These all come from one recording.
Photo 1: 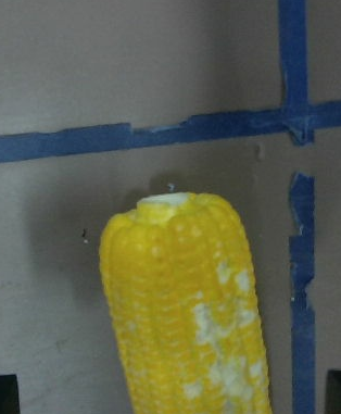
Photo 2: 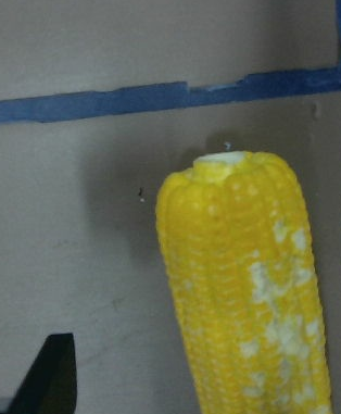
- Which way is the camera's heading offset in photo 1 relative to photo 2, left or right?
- right
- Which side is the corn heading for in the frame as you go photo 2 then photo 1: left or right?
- left
